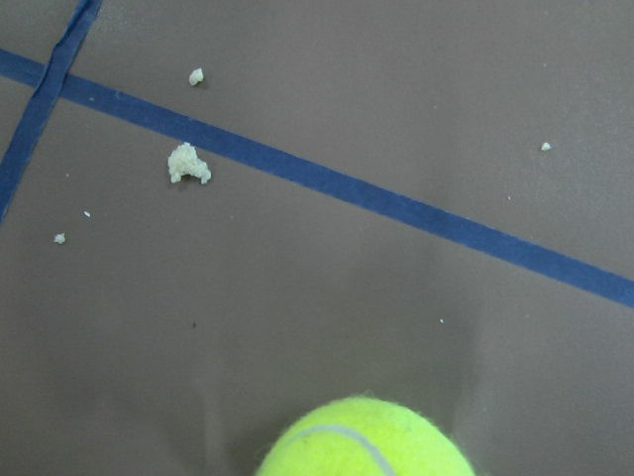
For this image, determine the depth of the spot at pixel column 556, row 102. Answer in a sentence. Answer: I'd say 17.9cm.
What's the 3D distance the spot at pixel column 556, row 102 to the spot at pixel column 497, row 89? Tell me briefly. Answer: Just about 2.3cm.
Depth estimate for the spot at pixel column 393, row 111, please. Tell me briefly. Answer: Approximately 17.8cm.
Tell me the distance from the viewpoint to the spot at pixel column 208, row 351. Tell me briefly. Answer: Approximately 16.9cm.
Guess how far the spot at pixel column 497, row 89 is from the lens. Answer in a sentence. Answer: It's about 17.9cm away.
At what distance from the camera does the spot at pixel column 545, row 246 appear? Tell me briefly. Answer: 17.4cm, roughly.
